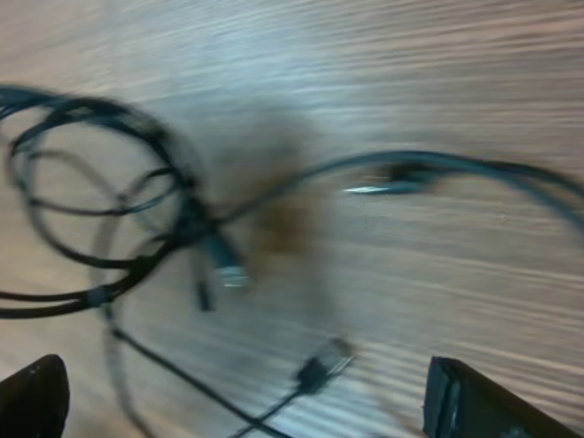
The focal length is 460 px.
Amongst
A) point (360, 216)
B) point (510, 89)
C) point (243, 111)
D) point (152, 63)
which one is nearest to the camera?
point (510, 89)

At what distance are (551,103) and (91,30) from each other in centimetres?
29.5

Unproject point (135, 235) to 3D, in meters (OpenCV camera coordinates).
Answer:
(-0.110, 0.011, 0.311)

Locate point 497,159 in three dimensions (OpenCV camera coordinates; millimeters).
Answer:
(82, -24, 188)

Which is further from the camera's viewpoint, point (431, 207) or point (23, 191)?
point (23, 191)

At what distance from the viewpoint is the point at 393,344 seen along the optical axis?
21.9cm

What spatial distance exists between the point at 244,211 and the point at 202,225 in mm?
27

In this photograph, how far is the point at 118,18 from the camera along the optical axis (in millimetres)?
301

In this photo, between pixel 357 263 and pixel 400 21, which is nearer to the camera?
pixel 400 21

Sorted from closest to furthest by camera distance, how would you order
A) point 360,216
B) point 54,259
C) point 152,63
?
1. point 360,216
2. point 152,63
3. point 54,259

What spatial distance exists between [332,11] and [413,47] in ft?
0.149

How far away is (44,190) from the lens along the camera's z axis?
370mm

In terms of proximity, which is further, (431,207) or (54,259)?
(54,259)

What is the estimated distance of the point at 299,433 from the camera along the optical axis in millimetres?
252

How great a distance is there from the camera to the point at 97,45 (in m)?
0.316

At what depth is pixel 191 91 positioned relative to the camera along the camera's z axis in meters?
0.272

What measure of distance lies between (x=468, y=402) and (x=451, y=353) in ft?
0.427

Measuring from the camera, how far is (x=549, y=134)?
0.178m

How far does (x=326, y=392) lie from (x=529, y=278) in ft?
0.376

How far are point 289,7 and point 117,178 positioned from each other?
170 millimetres

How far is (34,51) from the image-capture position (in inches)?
14.22

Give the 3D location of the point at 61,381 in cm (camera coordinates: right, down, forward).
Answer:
(-4.6, 3.3, 8.8)

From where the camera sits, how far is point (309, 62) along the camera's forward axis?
0.748 feet
